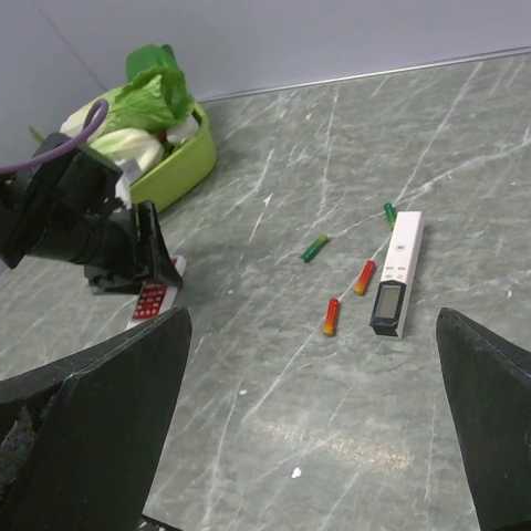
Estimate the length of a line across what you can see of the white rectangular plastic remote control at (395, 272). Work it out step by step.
Physical span ≈ 3.2 cm
Edge pixels: (383, 270), (413, 276)
Apparent span = √((413 - 383)² + (276 - 270)²) = 31 px
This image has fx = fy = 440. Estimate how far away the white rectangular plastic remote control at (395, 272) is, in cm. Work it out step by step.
Distance from the camera = focal length × physical span / apparent span = 440 × 3.2 / 31 = 45.4 cm
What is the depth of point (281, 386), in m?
0.45
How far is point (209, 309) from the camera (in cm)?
55.1
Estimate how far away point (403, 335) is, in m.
0.44
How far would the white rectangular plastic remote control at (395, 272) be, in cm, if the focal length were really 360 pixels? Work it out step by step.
Distance from the camera = focal length × physical span / apparent span = 360 × 3.2 / 31 = 37.2 cm
